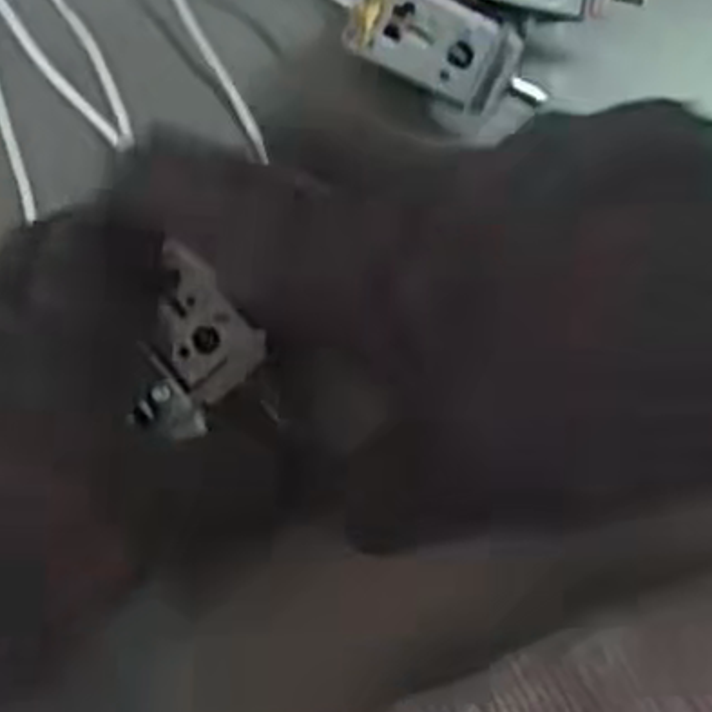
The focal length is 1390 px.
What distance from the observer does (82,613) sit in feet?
1.046

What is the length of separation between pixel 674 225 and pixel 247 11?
199mm

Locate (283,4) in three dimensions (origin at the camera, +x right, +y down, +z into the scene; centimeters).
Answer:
(-2.1, -10.4, 41.5)

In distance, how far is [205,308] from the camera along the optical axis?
34.9cm

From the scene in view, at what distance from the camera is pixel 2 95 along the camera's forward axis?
0.403 m

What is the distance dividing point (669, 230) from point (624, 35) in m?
0.165

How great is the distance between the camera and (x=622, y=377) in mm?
260

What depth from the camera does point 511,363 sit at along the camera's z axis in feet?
0.876

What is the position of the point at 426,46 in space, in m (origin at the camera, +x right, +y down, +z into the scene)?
(0.018, -0.078, 0.354)

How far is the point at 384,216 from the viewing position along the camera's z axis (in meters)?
0.282

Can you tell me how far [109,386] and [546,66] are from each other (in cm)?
16.2

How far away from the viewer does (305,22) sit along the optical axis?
414 mm

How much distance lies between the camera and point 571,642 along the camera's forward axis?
0.983ft

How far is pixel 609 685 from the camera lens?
0.937 ft

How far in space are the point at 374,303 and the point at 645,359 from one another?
5.8 centimetres

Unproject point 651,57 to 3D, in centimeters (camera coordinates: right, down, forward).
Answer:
(8.7, -8.8, 40.5)
